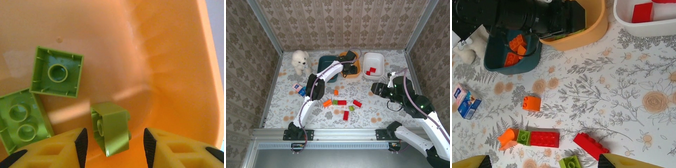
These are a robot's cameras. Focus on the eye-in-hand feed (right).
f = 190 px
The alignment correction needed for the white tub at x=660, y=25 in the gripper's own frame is 19.6 centimeters right and 3.4 centimeters up.
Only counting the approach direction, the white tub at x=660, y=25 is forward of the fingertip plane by 26.0 centimeters.
